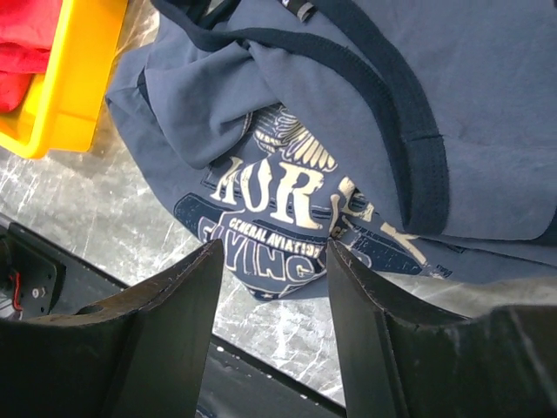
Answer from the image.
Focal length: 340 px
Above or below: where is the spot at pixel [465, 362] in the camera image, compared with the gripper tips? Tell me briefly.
The spot at pixel [465, 362] appears below the gripper tips in the camera image.
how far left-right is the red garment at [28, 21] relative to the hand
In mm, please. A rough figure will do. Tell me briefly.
254 mm left, roughly.
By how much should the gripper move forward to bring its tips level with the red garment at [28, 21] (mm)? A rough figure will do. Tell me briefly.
276 mm more.
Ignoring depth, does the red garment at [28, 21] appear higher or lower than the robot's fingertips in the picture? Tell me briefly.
The red garment at [28, 21] is higher in the picture.
